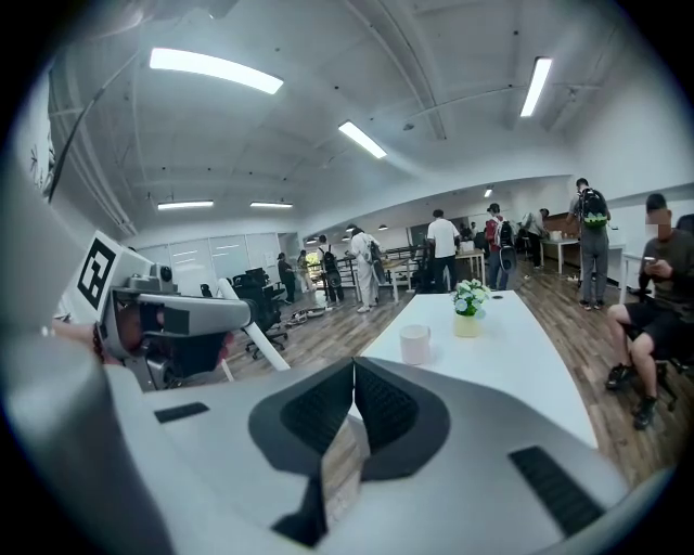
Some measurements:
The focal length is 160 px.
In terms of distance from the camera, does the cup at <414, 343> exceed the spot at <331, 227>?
No.
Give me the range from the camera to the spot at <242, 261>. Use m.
4.470
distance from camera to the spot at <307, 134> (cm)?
285.0
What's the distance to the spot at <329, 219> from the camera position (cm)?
519.8
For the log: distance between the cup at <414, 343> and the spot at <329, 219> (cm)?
527.6
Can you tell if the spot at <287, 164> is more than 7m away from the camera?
No.
